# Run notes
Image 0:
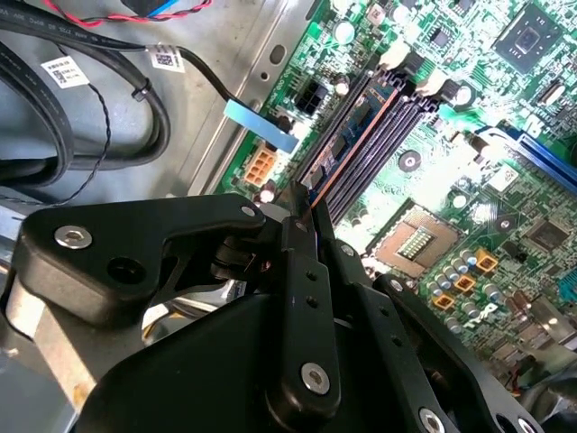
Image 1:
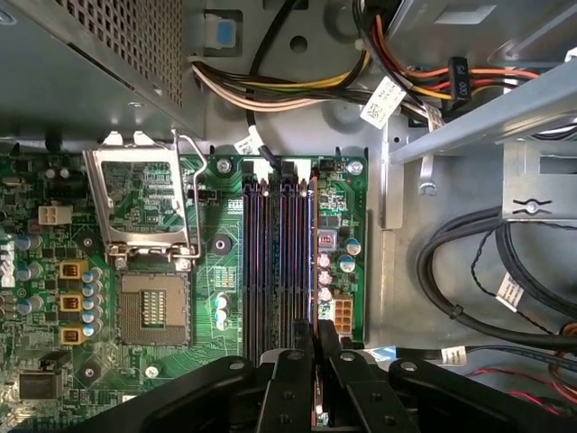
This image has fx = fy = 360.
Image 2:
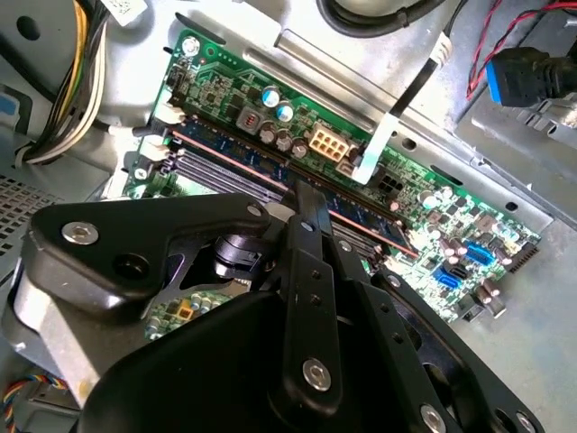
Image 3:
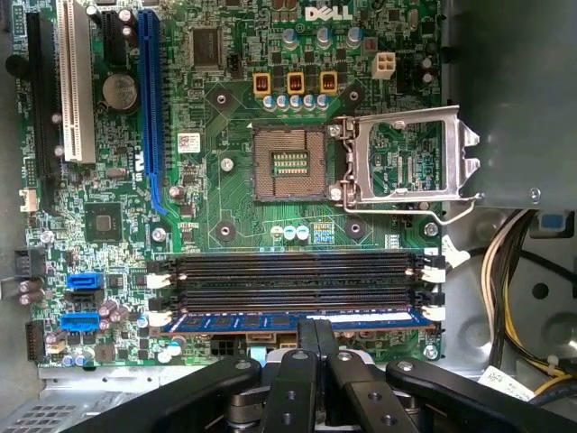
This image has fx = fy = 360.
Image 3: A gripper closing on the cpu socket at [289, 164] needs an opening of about 1.6 inches.
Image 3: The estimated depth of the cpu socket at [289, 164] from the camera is 8.0 inches.
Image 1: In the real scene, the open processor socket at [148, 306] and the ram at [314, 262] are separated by 3.8 inches, point to point.
